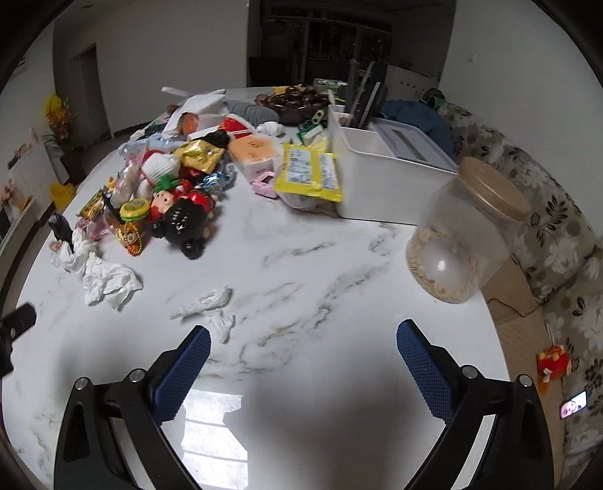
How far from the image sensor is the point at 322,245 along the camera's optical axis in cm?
28.0

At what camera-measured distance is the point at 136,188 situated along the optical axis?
9.89 inches

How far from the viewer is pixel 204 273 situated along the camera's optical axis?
240 mm

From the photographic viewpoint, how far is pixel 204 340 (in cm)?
10.0

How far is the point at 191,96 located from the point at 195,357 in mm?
630

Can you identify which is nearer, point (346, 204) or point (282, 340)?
point (282, 340)

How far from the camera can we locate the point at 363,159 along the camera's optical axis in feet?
0.776

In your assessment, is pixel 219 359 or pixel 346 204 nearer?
pixel 219 359

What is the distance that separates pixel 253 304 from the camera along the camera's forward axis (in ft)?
0.733

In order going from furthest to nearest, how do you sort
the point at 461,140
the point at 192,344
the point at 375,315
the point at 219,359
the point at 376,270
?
the point at 461,140 > the point at 376,270 > the point at 375,315 > the point at 219,359 > the point at 192,344

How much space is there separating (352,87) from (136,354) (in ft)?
1.624

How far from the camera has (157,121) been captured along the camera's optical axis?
1.817 feet

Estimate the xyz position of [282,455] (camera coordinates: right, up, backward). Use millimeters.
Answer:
(-17, -157, -137)

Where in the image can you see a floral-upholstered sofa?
(546, 211)

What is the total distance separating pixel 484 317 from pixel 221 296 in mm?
321

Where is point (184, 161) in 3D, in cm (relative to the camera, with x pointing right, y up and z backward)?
(-18.2, 15.2, -29.8)

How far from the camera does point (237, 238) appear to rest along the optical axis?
0.275m

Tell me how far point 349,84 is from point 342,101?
0.378 ft
